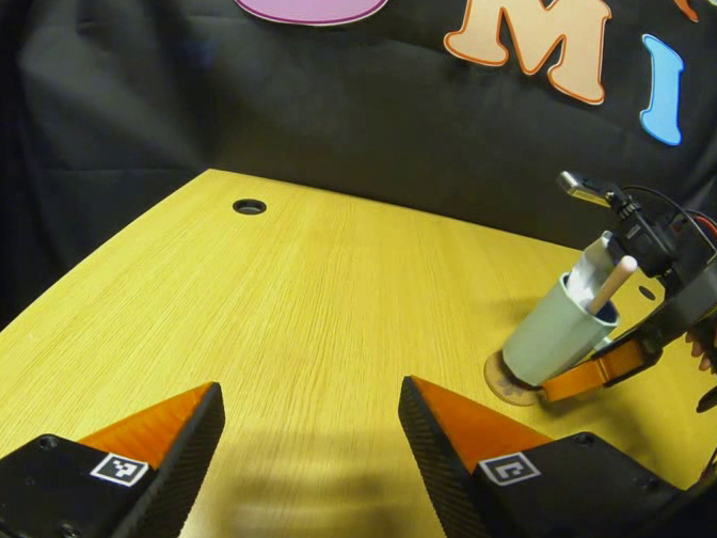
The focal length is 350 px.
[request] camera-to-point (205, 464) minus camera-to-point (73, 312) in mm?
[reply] About -157 mm
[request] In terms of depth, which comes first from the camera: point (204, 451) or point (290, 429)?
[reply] Point (204, 451)
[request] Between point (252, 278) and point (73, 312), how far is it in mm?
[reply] About 216 mm
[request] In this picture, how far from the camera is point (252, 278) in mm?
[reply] About 394 mm
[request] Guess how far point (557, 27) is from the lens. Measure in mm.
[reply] About 390 mm
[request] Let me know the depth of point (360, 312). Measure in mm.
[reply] About 392 mm
